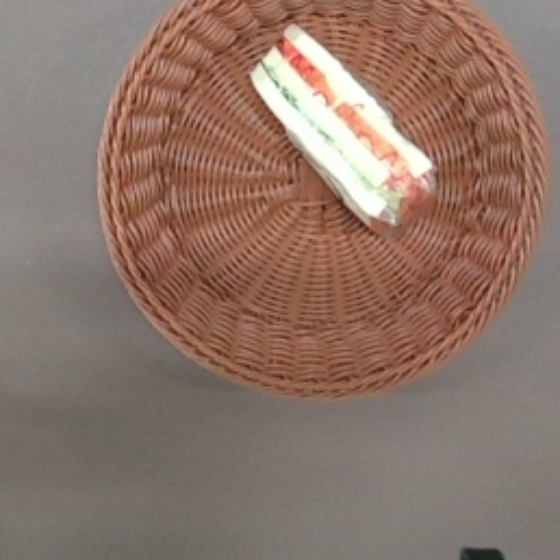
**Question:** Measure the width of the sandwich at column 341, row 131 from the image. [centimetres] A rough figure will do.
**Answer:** 5 centimetres

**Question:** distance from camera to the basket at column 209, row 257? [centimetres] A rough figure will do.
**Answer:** 60 centimetres

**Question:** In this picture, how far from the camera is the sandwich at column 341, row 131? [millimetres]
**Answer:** 498 millimetres

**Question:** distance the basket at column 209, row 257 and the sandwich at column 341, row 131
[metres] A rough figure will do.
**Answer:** 0.15 metres

